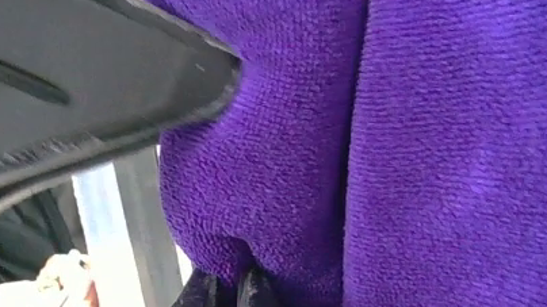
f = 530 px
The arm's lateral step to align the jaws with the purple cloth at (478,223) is 42mm to the right.
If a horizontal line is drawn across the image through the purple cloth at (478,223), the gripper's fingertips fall below it.
